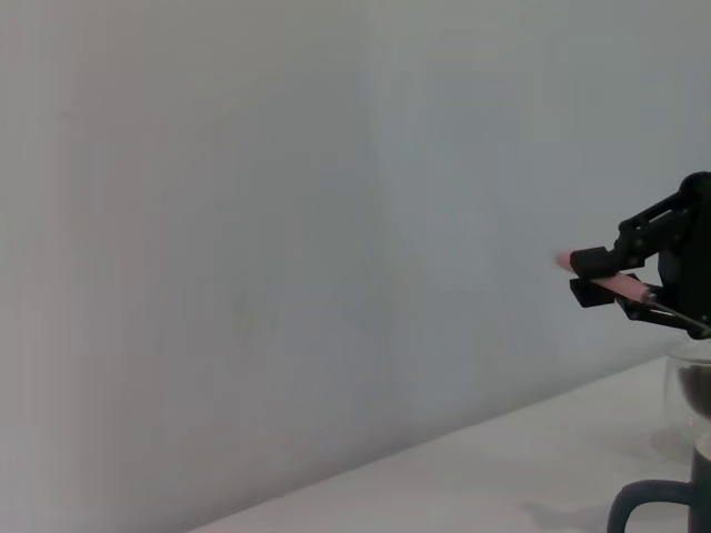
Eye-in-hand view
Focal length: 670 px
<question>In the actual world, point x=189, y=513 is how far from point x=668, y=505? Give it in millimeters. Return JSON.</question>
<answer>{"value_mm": 327}</answer>
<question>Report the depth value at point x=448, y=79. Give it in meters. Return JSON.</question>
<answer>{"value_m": 0.61}</answer>
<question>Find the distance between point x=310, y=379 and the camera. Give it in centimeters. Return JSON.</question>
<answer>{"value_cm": 55}</answer>
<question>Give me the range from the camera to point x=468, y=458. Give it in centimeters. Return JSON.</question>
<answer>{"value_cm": 55}</answer>
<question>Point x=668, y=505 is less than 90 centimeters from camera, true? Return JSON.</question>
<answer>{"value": true}</answer>
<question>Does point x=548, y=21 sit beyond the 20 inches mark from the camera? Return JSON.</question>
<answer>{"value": true}</answer>
